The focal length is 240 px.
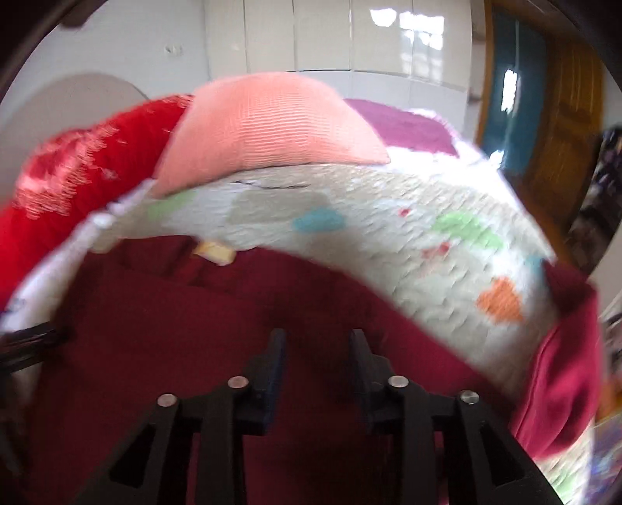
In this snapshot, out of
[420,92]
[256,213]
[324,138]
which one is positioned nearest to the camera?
[256,213]

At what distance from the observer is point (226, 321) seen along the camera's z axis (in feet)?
0.521

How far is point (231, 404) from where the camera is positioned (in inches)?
2.47

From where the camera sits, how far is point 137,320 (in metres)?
0.155

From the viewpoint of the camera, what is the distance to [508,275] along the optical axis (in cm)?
18.4

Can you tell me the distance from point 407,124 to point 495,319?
1.557ft

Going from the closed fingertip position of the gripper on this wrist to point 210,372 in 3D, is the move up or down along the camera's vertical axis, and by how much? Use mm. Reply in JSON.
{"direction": "down", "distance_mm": 29}

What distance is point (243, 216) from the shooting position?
25.9cm

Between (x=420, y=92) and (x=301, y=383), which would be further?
(x=420, y=92)

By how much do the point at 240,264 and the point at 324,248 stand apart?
0.259 feet

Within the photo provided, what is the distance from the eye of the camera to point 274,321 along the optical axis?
0.159 metres

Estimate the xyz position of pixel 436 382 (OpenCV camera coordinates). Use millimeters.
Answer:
(76, 68, 117)

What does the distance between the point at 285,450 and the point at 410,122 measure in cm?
61.0

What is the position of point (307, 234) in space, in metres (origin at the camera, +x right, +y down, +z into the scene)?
(-0.003, -0.035, 0.237)

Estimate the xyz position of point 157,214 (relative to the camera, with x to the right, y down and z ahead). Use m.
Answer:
(-0.215, -0.076, 0.276)

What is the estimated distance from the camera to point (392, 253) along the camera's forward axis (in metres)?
0.217

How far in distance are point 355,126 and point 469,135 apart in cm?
199.9

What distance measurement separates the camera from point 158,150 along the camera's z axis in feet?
1.407

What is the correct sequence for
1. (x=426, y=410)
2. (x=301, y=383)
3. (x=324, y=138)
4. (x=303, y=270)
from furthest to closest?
(x=324, y=138) → (x=303, y=270) → (x=301, y=383) → (x=426, y=410)

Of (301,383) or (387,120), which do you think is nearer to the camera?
(301,383)

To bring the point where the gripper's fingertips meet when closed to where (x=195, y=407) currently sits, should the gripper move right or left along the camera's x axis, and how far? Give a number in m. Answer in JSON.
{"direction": "left", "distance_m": 0.040}

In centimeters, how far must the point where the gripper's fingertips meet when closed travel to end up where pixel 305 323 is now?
2.6

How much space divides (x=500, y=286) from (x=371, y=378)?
0.191 meters

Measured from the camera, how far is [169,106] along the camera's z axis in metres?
0.402

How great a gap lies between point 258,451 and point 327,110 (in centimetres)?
43.2

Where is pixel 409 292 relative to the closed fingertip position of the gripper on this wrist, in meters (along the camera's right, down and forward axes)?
(0.082, -0.017, 0.058)

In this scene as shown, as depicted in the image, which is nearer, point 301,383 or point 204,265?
point 301,383
